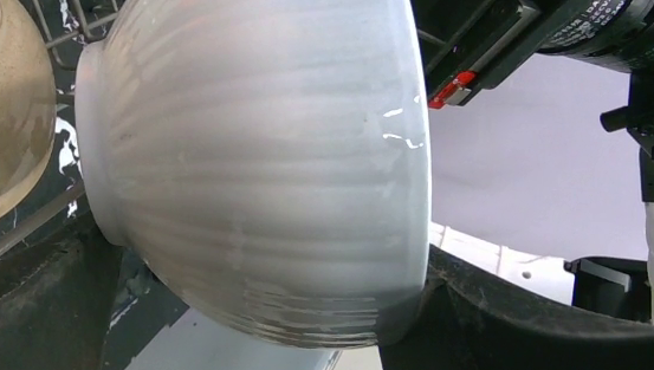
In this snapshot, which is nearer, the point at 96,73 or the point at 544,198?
the point at 96,73

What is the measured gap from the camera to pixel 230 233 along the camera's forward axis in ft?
0.29

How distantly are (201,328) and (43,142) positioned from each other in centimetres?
41.9

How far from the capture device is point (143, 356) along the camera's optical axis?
3.15 inches

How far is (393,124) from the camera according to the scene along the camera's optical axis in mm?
81

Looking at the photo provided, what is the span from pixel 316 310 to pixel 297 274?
0.037 ft

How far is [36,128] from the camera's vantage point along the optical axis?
0.573 feet

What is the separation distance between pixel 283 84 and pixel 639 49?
0.20m

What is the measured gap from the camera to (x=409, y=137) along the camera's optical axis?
82 mm

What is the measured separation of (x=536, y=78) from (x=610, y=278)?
28.3 cm

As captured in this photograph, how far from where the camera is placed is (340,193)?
8.2 cm

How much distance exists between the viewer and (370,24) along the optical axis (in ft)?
0.27

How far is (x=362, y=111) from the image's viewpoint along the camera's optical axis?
0.264 feet

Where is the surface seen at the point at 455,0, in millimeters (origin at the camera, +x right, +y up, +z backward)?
(43, 63, -178)

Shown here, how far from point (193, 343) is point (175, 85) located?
1.691ft

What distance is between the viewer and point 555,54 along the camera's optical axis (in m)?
0.22

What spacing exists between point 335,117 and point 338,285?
3.1cm

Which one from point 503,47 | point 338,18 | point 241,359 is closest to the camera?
point 338,18

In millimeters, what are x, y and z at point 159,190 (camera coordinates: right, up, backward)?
(-32, -1, -93)

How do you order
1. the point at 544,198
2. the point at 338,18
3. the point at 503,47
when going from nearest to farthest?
the point at 338,18
the point at 503,47
the point at 544,198

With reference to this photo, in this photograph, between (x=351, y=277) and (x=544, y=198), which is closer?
(x=351, y=277)

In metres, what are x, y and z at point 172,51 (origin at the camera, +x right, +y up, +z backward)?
(-0.028, 0.024, -0.089)
